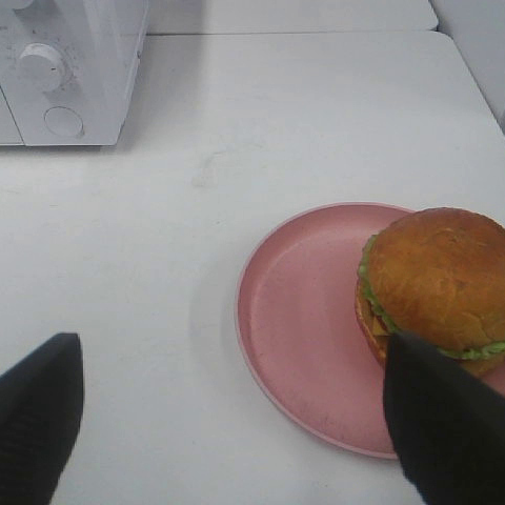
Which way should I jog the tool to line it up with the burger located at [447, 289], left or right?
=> Confirmed: right.
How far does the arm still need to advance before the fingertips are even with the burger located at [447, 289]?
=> Approximately 16.8 centimetres.
